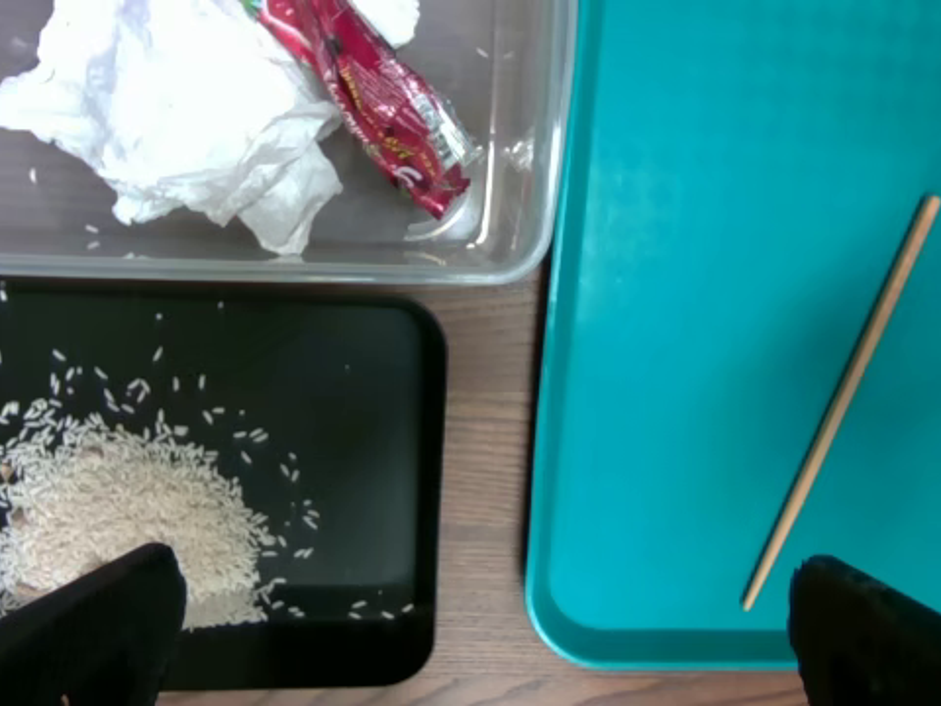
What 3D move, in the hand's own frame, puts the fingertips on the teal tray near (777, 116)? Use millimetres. right by 143 mm, up by 40 mm, forward by 264 mm
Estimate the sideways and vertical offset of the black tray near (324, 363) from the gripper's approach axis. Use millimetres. left by 81 mm, down by 68 mm
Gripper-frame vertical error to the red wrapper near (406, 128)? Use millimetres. up by 40 mm
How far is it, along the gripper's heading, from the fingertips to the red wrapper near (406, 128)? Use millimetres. about 211 mm
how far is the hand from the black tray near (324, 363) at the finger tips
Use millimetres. about 232 mm
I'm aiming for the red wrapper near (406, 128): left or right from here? left
